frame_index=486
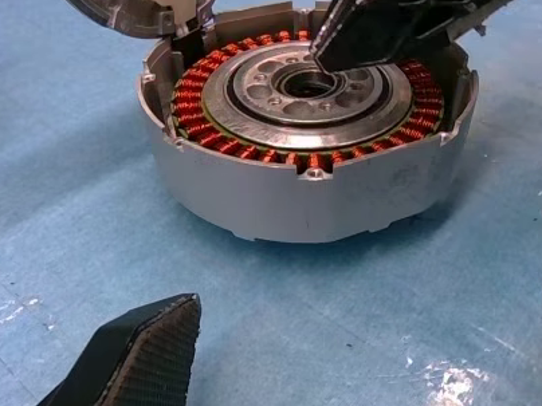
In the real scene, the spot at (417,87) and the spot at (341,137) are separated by 0.03 m, point to point.
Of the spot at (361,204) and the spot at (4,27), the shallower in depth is the spot at (361,204).
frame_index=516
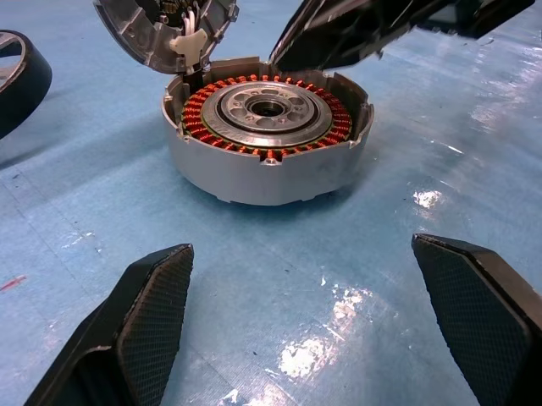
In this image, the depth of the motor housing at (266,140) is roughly 0.13 m.
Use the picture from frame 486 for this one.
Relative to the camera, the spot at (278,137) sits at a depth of 0.13 m.
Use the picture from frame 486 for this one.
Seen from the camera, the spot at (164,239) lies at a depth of 0.15 m.
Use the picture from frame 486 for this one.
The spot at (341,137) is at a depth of 0.13 m.
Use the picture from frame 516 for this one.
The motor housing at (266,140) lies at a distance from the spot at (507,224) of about 0.12 m.
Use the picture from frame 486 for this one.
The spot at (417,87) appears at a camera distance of 0.15 m.
